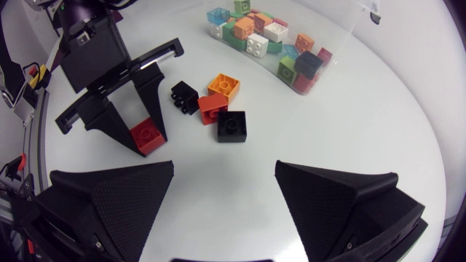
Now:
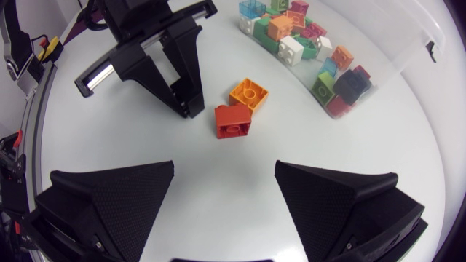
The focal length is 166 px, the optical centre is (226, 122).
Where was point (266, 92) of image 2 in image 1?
[237, 82]
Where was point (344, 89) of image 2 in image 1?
[302, 67]
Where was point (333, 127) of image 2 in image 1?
[302, 103]
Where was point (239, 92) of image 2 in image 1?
[216, 86]
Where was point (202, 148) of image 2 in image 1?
[192, 134]
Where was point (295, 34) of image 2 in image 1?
[259, 30]
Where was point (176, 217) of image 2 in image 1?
[179, 195]
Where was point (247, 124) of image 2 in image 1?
[224, 108]
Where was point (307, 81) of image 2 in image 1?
[272, 67]
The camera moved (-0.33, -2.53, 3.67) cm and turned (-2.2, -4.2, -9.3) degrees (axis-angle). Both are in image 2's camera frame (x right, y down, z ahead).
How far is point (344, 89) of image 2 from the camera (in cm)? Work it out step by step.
Same point in image 1: (302, 67)
Lens distortion: too large to triangulate
Depth ~ 14.5 cm
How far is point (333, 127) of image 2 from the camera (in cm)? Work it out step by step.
Same point in image 1: (302, 103)
Lens distortion: too large to triangulate
Depth ~ 18.0 cm
